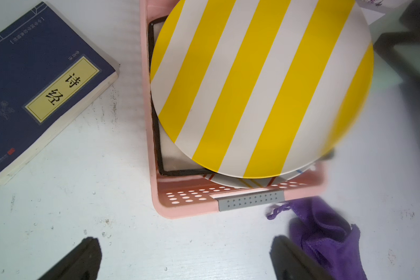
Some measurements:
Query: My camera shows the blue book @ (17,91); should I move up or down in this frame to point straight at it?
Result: Up
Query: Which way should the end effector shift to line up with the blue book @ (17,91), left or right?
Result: Left
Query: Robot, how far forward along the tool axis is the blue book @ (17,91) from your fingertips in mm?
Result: 158mm
